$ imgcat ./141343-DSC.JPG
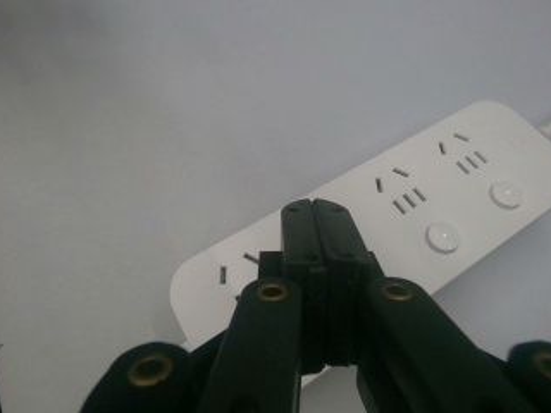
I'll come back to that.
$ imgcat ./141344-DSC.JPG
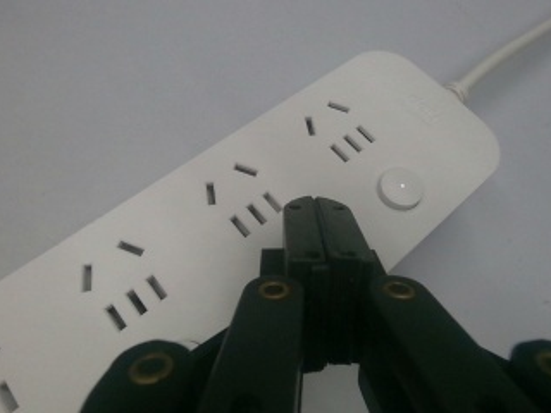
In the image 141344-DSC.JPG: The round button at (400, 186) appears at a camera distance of 122 mm.
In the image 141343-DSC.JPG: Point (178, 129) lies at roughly 230 mm from the camera.
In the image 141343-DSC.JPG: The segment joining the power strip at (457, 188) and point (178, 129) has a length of 160 mm.
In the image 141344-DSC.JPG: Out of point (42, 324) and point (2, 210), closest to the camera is point (42, 324).
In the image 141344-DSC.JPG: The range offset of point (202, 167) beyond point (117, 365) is 65 mm.
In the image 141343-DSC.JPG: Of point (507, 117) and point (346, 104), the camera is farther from point (346, 104).
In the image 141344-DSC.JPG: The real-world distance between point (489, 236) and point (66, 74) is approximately 200 mm.
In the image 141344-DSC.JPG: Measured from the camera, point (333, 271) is 72 mm away.
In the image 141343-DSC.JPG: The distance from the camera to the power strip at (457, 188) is 181 mm.
